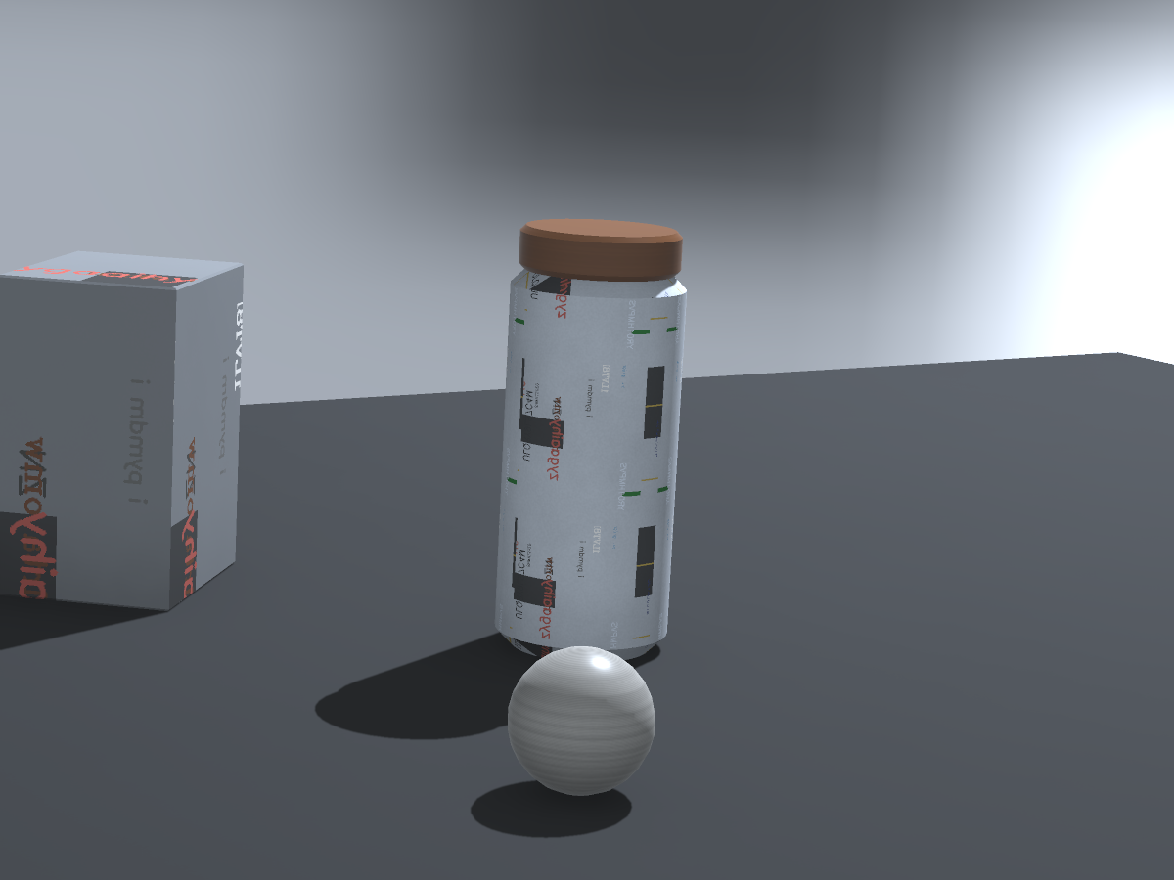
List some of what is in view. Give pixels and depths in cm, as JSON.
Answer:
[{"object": "jar", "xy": [590, 436], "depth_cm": 91.2}, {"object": "box", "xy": [118, 427], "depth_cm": 96.2}]

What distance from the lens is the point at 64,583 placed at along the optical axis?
97.6 cm

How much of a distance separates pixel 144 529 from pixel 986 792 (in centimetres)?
32.4

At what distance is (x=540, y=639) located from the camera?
929mm

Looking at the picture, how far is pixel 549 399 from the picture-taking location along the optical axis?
914 mm

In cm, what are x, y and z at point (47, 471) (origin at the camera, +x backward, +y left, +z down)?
(-96.9, 19.1, 1.1)

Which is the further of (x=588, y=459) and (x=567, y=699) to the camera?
(x=588, y=459)

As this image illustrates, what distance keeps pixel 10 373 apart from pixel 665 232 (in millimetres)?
238

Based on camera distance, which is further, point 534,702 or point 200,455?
point 200,455

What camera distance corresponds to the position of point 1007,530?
3.870 ft

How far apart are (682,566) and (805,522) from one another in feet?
0.360

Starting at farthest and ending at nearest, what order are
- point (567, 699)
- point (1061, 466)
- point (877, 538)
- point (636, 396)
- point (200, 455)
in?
point (1061, 466), point (877, 538), point (200, 455), point (636, 396), point (567, 699)

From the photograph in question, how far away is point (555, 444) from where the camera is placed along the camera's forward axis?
0.915m

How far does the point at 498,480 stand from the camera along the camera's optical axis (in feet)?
4.031

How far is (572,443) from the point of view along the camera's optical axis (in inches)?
35.95

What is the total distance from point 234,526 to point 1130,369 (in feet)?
2.537

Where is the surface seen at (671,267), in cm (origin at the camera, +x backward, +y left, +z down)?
(-91.8, -2.8, -5.8)

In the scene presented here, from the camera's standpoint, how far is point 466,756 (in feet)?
2.695
